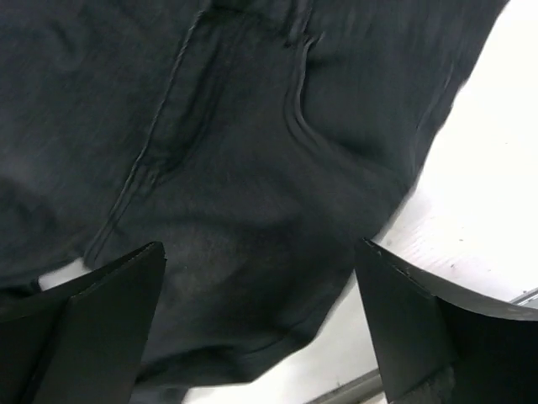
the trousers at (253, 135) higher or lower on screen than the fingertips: Higher.
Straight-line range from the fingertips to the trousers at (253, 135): 10 cm.
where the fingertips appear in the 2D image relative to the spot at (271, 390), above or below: Above.
